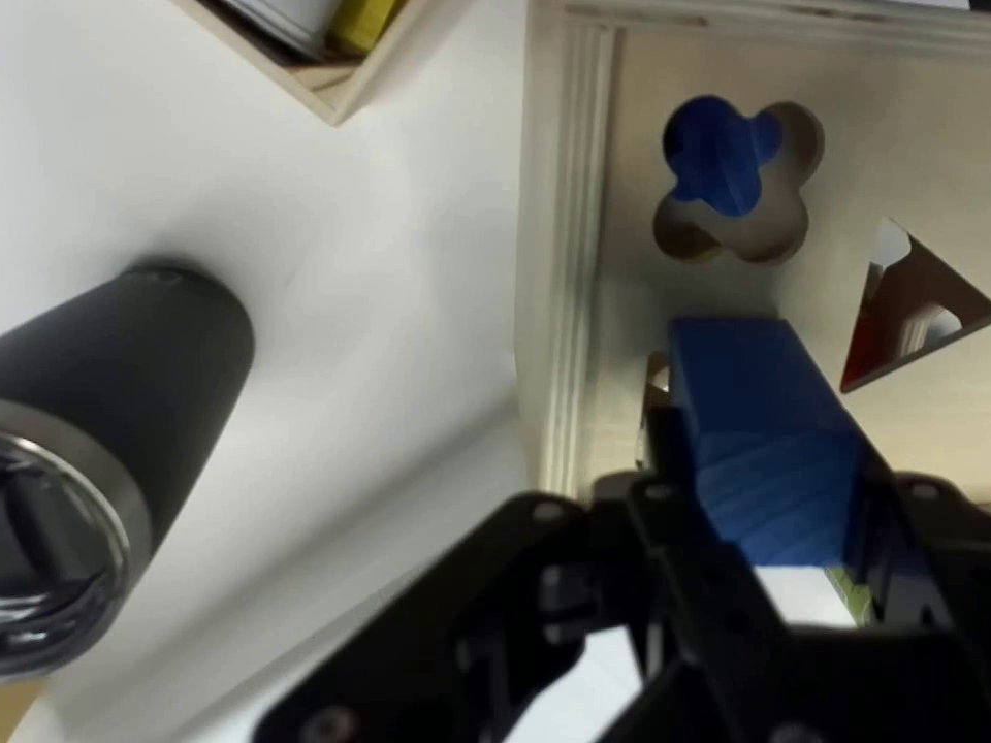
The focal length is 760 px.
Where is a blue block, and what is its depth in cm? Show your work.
Location: (772, 431)
Edges: (690, 442), (862, 442)
Apparent size = 862 − 690 = 172 px
Physical size ≈ 3.3 cm
Depth = focal length × physical size ÷ apparent size = 760 × 3.3 ÷ 172 = 14.6 cm
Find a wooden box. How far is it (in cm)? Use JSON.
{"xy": [965, 104], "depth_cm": 18.2}
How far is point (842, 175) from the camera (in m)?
0.187
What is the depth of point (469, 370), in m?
0.319
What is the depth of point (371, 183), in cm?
28.1
